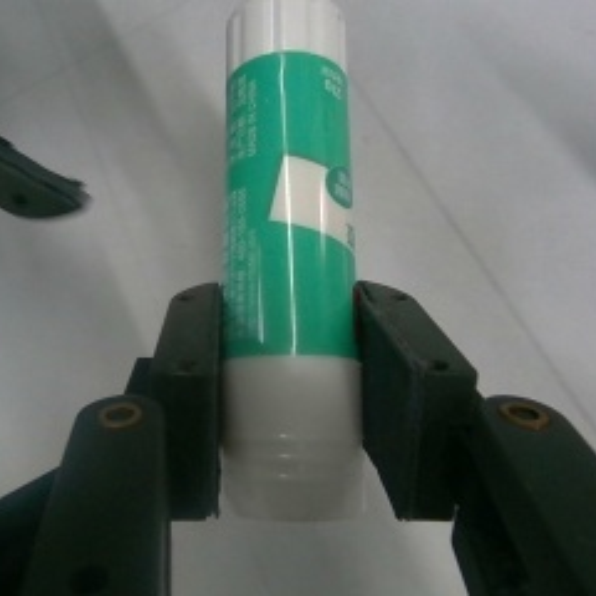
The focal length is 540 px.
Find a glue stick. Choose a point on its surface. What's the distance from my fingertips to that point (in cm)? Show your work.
Where the fingertips would meet: pixel (282, 329), depth ≈ 11.2 cm
Glue stick: pixel (289, 358), depth ≈ 7.4 cm
Forward = object depth - fingertip depth = 7.4 - 11.2 = -3.8 cm
Right of the fingertips ≈ -0.2 cm
Down from the fingertips ≈ 0.2 cm
Straight-line distance = √(forward² + right² + down²) = √((-3.8)² + (-0.2)² + 0.2²) = 3.8 cm
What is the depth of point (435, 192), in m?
0.163
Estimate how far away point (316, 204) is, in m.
0.080
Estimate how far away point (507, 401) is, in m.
0.070
